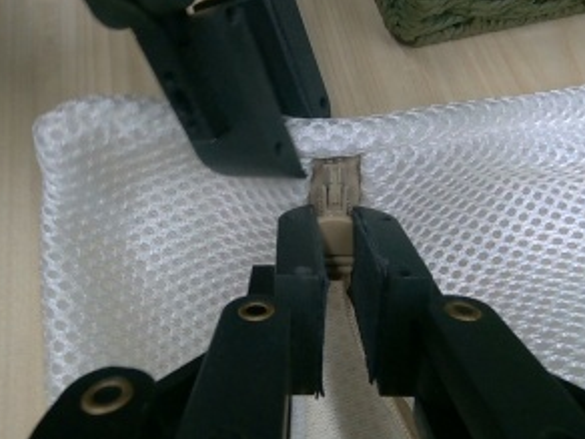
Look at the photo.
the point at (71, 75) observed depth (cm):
17.0
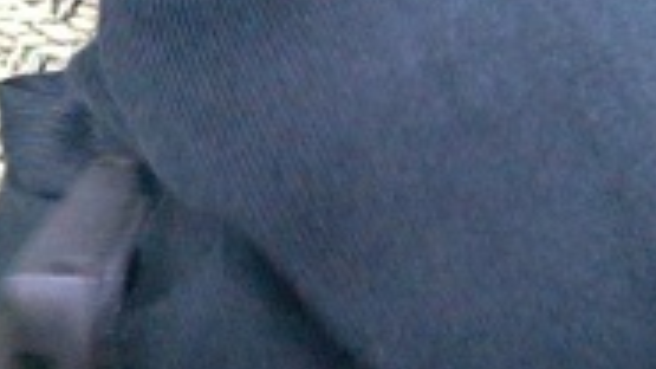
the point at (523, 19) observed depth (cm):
7.8
